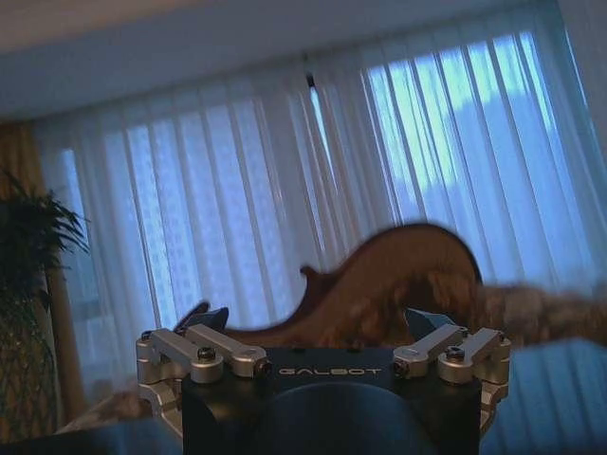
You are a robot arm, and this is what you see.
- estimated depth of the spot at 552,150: 2.26 meters
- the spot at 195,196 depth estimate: 2.46 meters
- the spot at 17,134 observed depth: 2.41 meters
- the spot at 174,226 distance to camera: 2.46 meters
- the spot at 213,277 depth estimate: 2.42 meters
